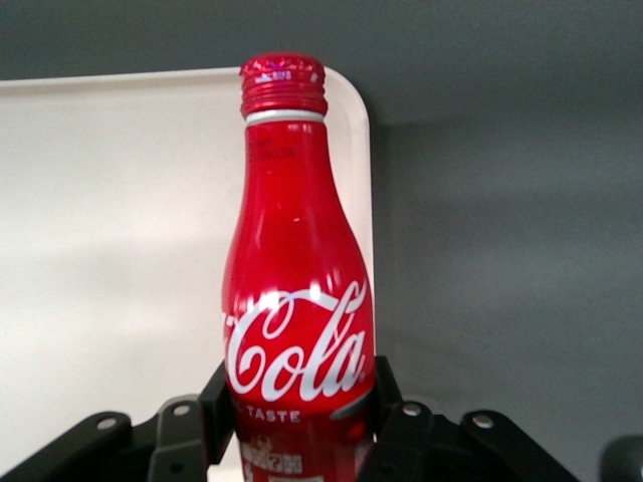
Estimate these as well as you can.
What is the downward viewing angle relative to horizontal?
83°.
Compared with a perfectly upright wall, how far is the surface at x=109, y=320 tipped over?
89°.
